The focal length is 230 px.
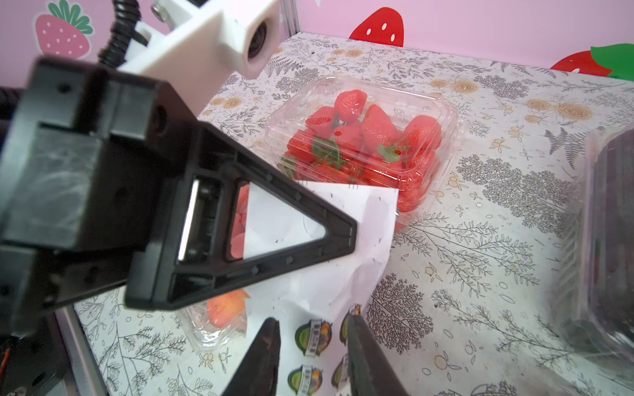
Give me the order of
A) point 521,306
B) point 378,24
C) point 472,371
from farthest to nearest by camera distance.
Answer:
point 378,24
point 521,306
point 472,371

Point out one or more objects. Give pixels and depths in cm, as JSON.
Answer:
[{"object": "white sticker sheet", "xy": [343, 282], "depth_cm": 10.6}]

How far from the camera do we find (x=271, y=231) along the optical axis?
11.1 cm

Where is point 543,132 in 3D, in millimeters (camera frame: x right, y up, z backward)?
(313, 84, -331)

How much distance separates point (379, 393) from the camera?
0.198 feet

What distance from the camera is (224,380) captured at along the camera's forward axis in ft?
0.660

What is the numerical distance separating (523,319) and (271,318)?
23.0cm

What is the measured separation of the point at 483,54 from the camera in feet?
1.612

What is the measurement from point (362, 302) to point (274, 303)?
0.132 feet

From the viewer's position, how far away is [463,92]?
1.351 feet

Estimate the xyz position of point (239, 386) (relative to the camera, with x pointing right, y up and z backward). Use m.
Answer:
(-0.021, -0.047, -0.062)

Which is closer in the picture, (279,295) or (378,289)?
(279,295)

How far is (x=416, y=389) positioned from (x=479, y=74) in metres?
0.489

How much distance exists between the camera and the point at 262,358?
71 millimetres

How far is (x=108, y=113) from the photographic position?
0.241ft

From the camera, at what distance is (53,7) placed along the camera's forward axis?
14.91 inches

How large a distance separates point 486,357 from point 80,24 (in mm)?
728

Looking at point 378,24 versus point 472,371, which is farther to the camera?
point 378,24
